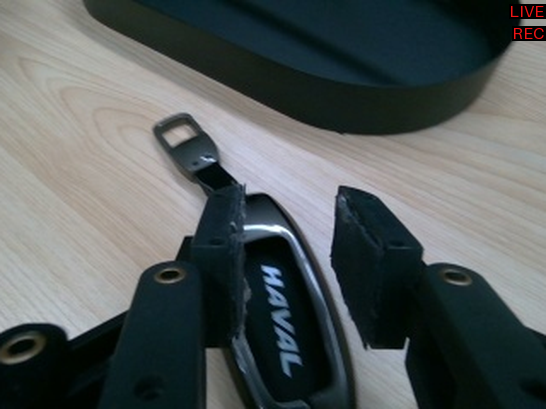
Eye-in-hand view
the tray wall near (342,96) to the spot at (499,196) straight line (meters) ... 0.081
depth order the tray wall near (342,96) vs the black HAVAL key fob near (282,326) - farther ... tray wall
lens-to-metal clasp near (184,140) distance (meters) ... 0.178
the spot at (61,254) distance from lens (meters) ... 0.148
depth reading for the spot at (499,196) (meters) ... 0.165
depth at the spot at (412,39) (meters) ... 0.224
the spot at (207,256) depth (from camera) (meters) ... 0.074
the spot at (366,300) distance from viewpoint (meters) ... 0.082
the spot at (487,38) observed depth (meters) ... 0.223
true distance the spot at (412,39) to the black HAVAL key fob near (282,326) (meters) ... 0.190
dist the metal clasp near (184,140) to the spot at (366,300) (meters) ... 0.125
